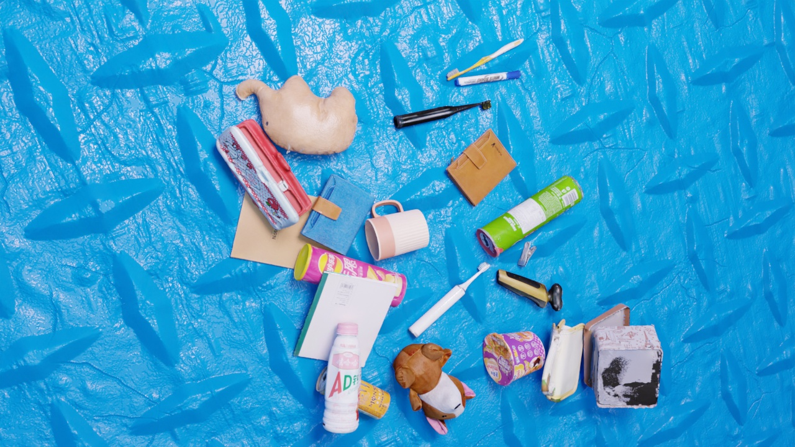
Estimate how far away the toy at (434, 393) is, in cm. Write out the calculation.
Opposite edges: (401, 350), (446, 432)
Physical span ≈ 19.3 cm
Span in pixels = √((446 - 401)² + (432 - 350)²) = 94 px
Focal length ≈ 570 px
Depth = focal length · physical span / span in pixels = 570 · 19.3 / 94 = 117.0 cm
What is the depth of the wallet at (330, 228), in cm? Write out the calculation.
Opposite edges: (353, 184), (321, 244)
Physical span ≈ 13.0 cm
Span in pixels = √((353 - 321)² + (244 - 184)²) = 68 px
Depth = focal length · physical span / span in pixels = 570 · 13.0 / 68 = 109.0 cm
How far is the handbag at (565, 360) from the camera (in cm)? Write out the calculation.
Opposite edges: (565, 320), (550, 400)
Physical span ≈ 17.6 cm
Span in pixels = √((565 - 550)² + (400 - 320)²) = 81 px
Depth = focal length · physical span / span in pixels = 570 · 17.6 / 81 = 123.9 cm
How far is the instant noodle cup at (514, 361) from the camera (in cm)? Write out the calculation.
Opposite edges: (483, 357), (545, 357)
Physical span ≈ 13.3 cm
Span in pixels = 545 - 483 = 62 px
Depth = focal length · physical span / span in pixels = 570 · 13.3 / 62 = 122.3 cm
